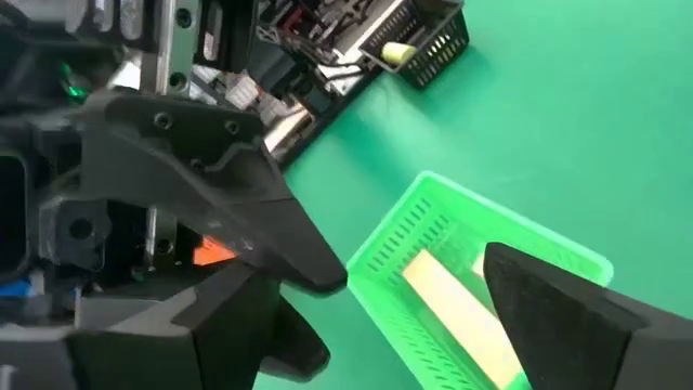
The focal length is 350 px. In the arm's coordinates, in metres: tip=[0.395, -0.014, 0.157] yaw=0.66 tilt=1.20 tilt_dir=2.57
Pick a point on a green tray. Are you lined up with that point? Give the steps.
Green tray: at (475, 293)
Spot straight below the gripper: (549, 371)
Offset right in the image ≈ -0.030 m
Offset up in the image ≈ 0.058 m
Image right, in the arm's axes = (cos(yaw), sin(yaw)) = (cos(0.66), sin(0.66)) = (0.790, 0.613)
Image up, in the arm's axes = (-sin(yaw), cos(yaw)) = (-0.613, 0.790)
Move = offset right × image right + offset up × image up = -0.030 × (0.790, 0.613) + 0.058 × (-0.613, 0.790) = (-0.059, 0.027) m
New position = tip + move = (0.395, -0.014) + (-0.059, 0.027) = (0.336, 0.013) m
Distance to move = √((-0.059)² + 0.027²) = 0.065 m
Lined up (within 0.02 m)? 0.065 ≥ 0.02, so no
